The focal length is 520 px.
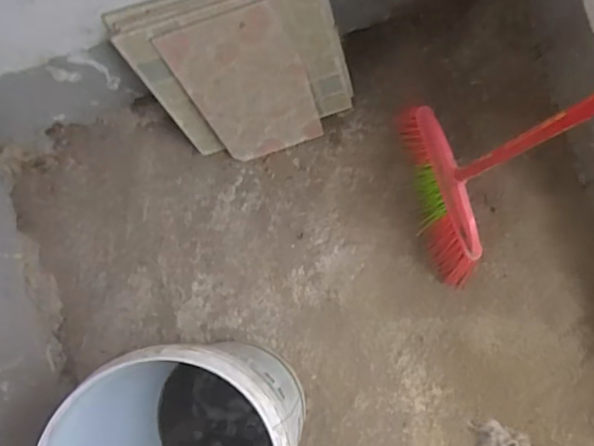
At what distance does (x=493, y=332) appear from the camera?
0.951m

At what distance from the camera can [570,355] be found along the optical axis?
36.01 inches

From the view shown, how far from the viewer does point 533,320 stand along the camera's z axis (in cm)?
93.8

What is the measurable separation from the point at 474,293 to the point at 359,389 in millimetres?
290

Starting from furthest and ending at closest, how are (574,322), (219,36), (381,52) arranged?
(381,52) → (574,322) → (219,36)

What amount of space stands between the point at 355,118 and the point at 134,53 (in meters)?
0.409

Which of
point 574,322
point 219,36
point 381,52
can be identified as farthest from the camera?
point 381,52

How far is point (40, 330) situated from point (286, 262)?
485 mm

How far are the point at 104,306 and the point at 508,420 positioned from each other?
816 mm

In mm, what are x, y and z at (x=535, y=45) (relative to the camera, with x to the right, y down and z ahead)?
(469, -350, 963)

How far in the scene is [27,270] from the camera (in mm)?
1100

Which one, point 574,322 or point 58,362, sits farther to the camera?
point 58,362

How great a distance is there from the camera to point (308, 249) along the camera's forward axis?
1.022 meters

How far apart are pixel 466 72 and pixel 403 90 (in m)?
0.137

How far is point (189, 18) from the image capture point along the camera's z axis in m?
0.798

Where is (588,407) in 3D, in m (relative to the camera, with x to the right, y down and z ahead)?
(0.552, 0.351, 0.901)

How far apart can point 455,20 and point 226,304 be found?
724 mm

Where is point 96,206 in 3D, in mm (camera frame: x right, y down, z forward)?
(-393, -32, 1130)

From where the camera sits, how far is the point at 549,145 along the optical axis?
0.987m

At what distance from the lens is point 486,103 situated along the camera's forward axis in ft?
3.260

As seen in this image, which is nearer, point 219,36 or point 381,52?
point 219,36

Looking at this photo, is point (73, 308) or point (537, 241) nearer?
point (537, 241)

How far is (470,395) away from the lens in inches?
37.21
